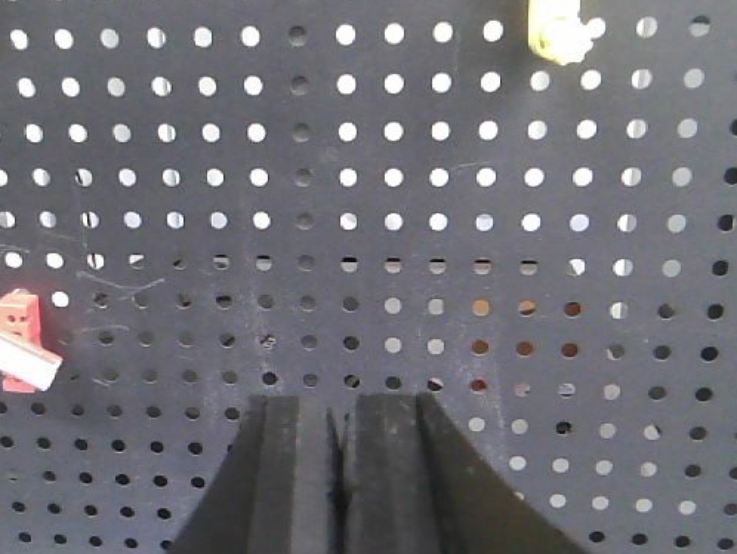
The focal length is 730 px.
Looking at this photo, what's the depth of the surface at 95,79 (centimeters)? 25.0
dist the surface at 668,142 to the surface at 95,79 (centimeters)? 19.4
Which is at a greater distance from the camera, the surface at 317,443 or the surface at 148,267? surface at 148,267
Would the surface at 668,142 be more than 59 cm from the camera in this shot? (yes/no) No.
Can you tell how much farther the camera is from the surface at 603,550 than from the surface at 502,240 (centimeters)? 4.1
